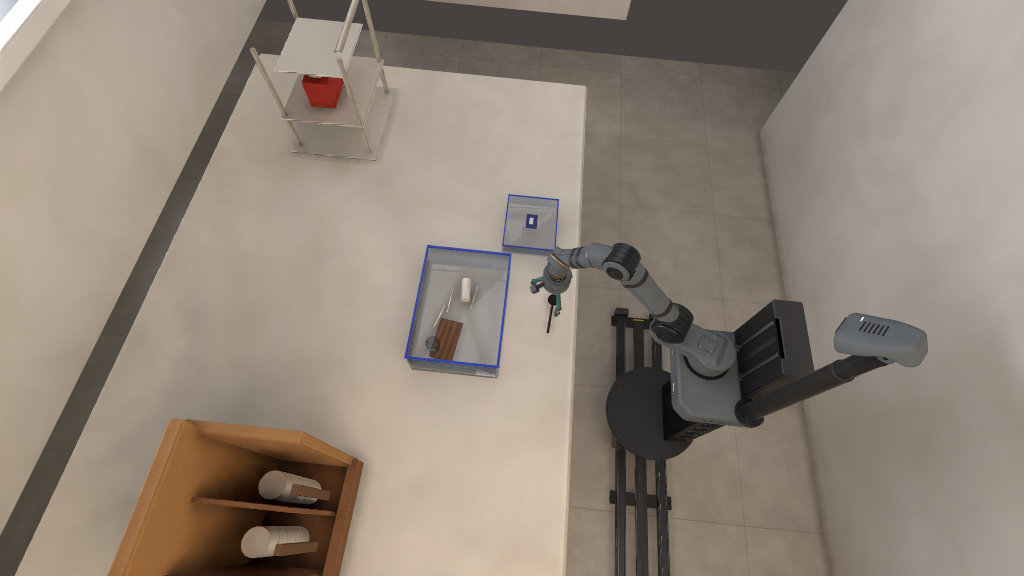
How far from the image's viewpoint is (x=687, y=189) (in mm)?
3227

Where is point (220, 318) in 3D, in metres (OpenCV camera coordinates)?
(-1.124, 0.118, 1.898)

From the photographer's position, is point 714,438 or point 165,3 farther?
point 714,438

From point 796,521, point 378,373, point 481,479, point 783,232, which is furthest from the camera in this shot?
point 783,232

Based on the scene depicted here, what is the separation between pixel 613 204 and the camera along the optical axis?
3153 millimetres

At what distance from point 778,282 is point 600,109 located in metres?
1.670

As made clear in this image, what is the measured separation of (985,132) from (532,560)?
2143 millimetres

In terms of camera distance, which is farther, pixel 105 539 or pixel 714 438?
pixel 714 438

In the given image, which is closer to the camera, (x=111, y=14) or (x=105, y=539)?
(x=105, y=539)

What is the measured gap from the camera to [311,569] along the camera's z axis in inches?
60.43

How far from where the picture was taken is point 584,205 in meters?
3.142

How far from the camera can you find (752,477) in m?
2.455

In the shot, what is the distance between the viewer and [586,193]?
318.3cm

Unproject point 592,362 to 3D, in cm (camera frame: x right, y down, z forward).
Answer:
(44.0, 40.7, 268.7)

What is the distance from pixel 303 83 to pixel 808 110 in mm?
2725

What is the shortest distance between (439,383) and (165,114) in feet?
5.313

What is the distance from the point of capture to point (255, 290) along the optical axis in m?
1.954

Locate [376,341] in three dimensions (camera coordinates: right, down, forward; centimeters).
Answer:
(-51.8, 20.4, 187.9)

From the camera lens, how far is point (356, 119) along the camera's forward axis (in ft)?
6.799

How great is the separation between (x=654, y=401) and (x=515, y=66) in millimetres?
2644

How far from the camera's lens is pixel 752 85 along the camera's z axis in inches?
144.61

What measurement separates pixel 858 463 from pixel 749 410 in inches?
45.05

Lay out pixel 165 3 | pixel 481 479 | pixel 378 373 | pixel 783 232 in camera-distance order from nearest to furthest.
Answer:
pixel 481 479
pixel 378 373
pixel 165 3
pixel 783 232
